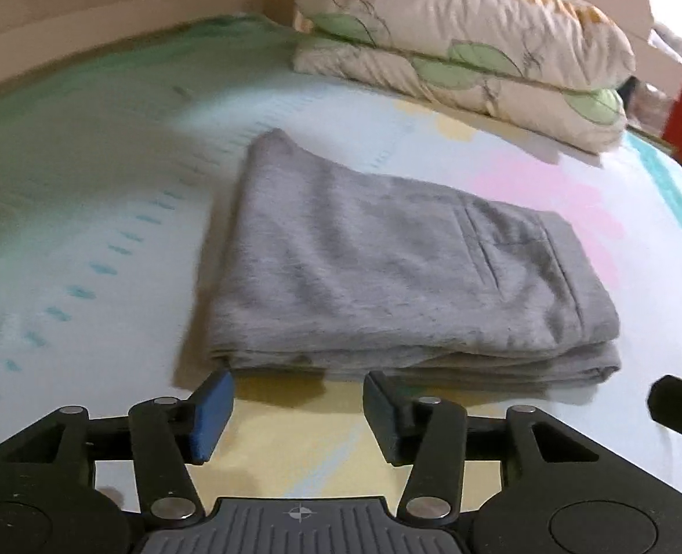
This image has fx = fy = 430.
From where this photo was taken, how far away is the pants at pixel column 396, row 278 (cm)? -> 28.7
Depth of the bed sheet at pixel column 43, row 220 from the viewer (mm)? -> 312
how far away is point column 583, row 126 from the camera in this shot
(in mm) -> 652
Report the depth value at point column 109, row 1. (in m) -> 0.575
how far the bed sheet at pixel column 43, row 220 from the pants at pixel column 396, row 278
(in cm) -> 30.5
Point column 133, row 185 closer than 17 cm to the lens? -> no
